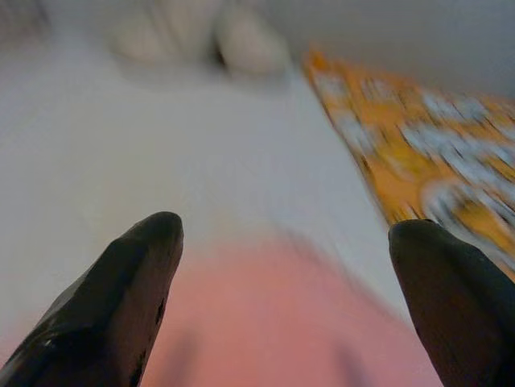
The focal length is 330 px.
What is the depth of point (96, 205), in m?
0.46
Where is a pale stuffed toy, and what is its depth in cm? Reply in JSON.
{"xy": [174, 31], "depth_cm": 85.5}
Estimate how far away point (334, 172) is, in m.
0.60
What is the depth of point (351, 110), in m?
0.84
